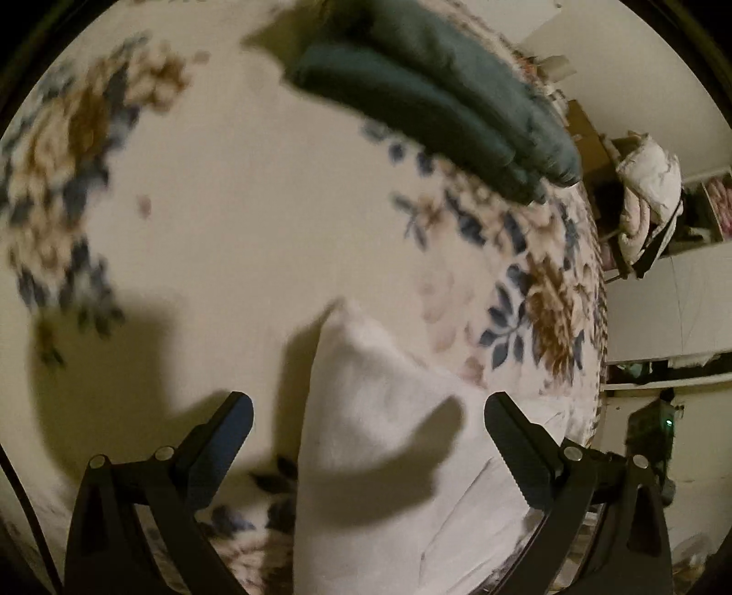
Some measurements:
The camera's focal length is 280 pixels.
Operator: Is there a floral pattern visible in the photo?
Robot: Yes, a floral pattern is visible in the photo.
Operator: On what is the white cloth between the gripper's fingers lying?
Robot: On the flowered fabric surface.
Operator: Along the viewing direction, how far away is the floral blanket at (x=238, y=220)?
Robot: Around 127 millimetres.
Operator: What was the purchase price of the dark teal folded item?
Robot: The purchase price of the dark teal folded item cannot be determined from the photo.
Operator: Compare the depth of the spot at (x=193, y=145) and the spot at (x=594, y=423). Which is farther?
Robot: My answer is the spot at (x=594, y=423).
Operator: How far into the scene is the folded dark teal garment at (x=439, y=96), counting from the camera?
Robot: About 150 millimetres from the camera.
